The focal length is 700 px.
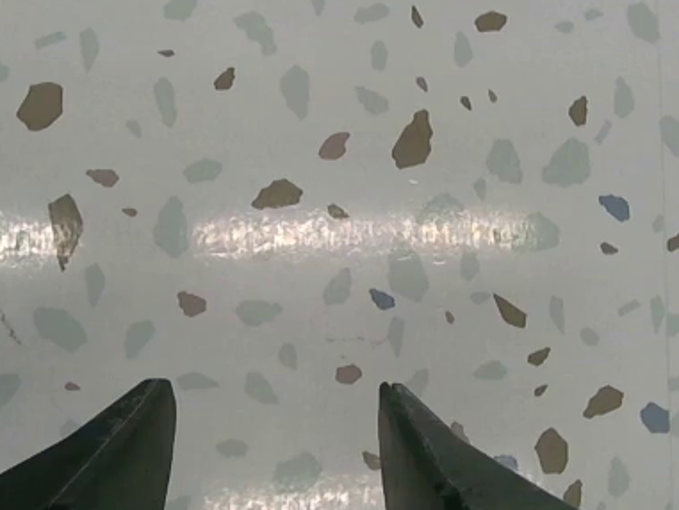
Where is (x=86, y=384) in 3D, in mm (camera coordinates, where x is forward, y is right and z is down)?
(247, -92, 47)

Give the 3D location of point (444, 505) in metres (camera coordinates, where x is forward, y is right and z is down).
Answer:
(0.082, 0.013, 0.030)

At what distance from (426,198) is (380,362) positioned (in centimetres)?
6.7

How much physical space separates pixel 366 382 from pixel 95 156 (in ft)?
0.435

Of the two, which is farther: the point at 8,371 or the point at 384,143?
the point at 384,143

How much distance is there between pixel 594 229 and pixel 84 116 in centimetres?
20.8

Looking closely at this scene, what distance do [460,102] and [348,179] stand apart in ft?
0.185

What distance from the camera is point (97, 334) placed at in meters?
0.249

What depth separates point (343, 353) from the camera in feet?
0.881

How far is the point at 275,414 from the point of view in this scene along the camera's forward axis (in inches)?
10.31

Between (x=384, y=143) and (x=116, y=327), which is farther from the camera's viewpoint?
(x=384, y=143)

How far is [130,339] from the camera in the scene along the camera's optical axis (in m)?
0.251

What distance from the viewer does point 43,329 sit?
0.802 ft

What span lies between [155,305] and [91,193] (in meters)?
0.047

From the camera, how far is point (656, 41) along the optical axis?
11.99 inches

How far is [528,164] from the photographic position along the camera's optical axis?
0.948 feet

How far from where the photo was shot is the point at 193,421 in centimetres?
25.5

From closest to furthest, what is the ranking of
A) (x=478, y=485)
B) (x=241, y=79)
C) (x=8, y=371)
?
(x=478, y=485), (x=8, y=371), (x=241, y=79)

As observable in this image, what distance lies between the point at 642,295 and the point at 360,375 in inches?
5.00

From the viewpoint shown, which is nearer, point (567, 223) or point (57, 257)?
point (57, 257)

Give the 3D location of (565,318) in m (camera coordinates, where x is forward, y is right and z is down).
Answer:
(0.290, 0.093, 0.026)

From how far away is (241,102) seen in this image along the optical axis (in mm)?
264

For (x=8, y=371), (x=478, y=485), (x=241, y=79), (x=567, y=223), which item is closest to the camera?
(x=478, y=485)
